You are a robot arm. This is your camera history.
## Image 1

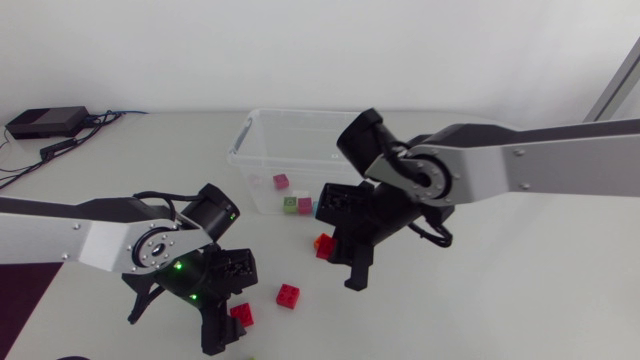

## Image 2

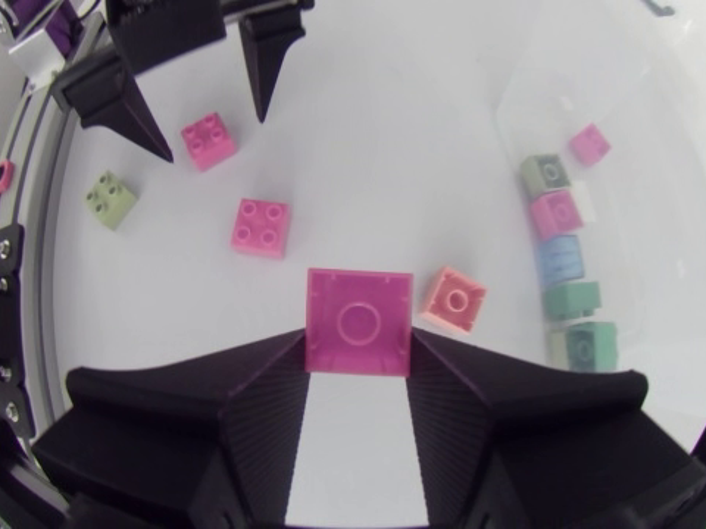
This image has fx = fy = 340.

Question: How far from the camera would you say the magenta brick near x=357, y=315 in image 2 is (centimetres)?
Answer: 9.8 cm

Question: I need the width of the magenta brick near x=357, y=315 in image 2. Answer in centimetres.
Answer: 3.1 cm

